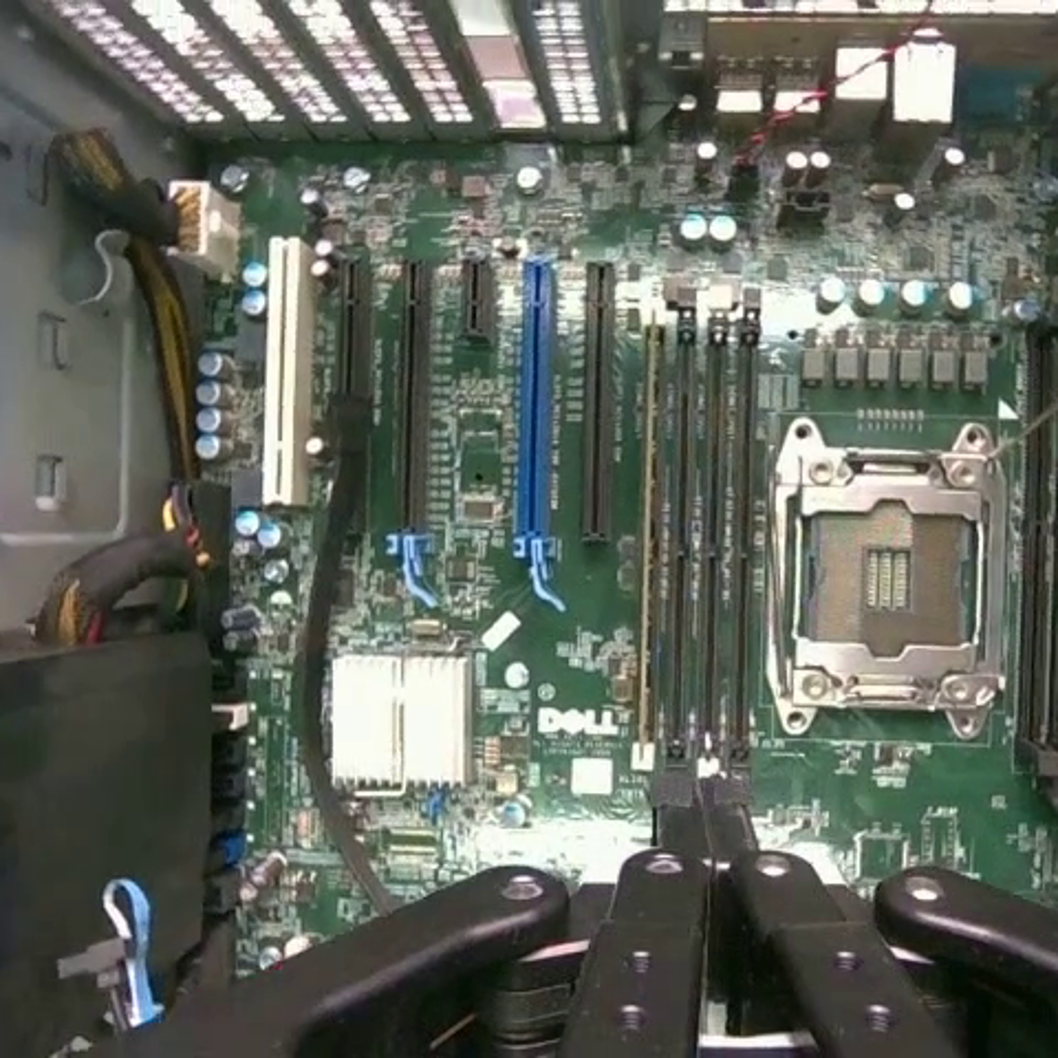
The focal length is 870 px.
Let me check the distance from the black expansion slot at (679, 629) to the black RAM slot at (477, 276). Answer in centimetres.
Approximately 13.3 centimetres.
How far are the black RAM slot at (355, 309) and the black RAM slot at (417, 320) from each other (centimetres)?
Approximately 2.0 centimetres.
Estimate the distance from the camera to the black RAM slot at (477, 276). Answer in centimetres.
Approximately 28.2 centimetres.
